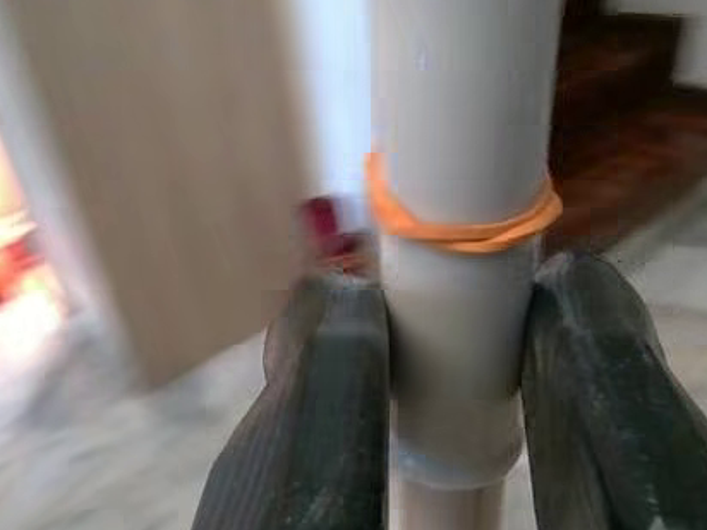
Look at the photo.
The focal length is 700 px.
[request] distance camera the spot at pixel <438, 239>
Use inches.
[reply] Approximately 3.1 inches.
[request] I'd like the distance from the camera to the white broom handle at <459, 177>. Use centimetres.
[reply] Approximately 7.5 centimetres.
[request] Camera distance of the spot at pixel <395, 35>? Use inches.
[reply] Approximately 2.8 inches.
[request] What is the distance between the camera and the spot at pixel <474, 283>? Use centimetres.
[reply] Approximately 8.1 centimetres.
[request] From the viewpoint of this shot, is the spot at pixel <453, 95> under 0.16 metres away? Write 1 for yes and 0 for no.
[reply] 1
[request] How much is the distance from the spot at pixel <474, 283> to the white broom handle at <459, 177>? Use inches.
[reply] Approximately 0.5 inches.
